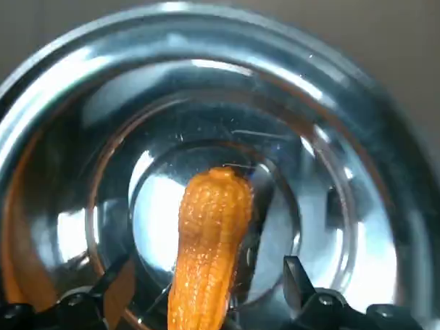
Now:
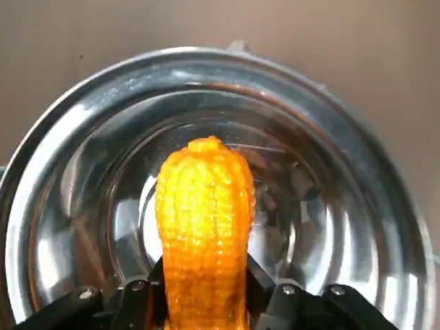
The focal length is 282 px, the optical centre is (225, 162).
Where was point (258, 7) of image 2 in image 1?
out of view
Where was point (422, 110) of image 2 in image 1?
[436, 83]
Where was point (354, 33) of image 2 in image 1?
out of view
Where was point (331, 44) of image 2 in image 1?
[330, 14]
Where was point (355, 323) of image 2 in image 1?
on the gripper
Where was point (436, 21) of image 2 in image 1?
out of view
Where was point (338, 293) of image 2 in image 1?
on the gripper
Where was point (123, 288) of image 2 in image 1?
on the gripper
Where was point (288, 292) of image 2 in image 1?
on the gripper
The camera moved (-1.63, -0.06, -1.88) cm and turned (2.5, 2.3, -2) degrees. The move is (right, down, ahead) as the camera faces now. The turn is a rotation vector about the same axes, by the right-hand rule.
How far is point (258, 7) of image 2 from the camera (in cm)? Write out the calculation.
Match in image 1: out of view, so can't triangulate
Estimated depth: about 26.7 cm
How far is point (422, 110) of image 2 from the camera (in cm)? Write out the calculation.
Match in image 1: (436, 83)
Lens distortion: small
With the camera's turn undone = (436, 83) rotated by (-2.5, -2.3, 2) degrees = (419, 105)
Disparity in y = 105 - 110 = -5 px, too small to triangulate
Estimated depth: about 24.8 cm
